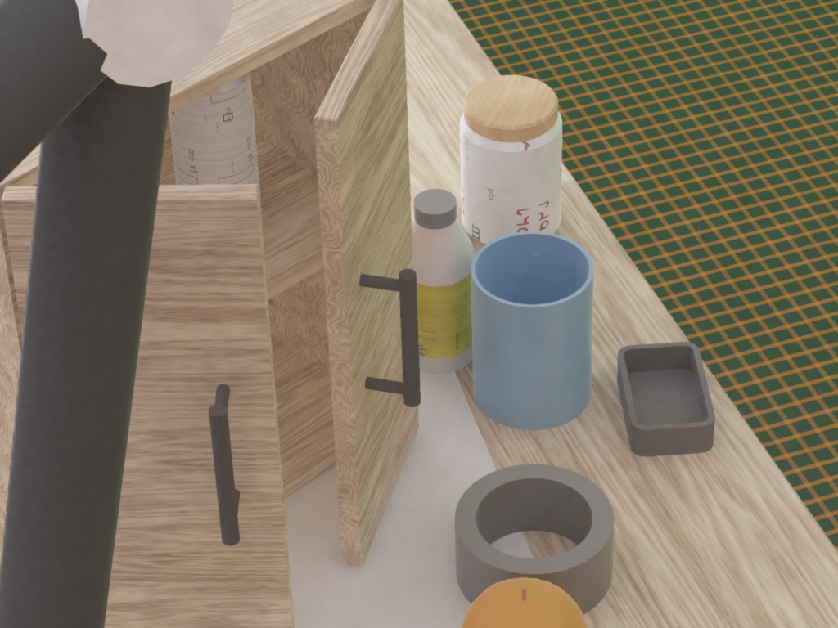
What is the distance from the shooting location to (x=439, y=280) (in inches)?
72.53

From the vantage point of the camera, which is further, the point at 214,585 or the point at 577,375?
the point at 577,375

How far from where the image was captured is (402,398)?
1783mm

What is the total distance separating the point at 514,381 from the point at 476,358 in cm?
3.6

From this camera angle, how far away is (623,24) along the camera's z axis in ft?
12.749

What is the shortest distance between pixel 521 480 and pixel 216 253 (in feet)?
1.133

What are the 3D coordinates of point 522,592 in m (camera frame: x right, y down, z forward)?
(0.063, 0.171, 1.611)

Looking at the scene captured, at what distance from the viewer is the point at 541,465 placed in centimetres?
174.8

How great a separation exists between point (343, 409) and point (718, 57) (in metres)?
2.251

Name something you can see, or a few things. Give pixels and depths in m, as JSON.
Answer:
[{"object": "mug", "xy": [532, 340], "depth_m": 1.797}]

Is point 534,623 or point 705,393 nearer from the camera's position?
point 534,623

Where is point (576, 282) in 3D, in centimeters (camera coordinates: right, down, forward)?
(11.1, -2.2, 184.9)

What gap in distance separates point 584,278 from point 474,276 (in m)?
0.082

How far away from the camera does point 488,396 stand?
6.066 ft

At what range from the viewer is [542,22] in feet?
12.785

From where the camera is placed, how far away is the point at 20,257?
1.488 metres

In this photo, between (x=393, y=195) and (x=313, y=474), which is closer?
(x=393, y=195)

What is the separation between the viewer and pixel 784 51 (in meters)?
3.821
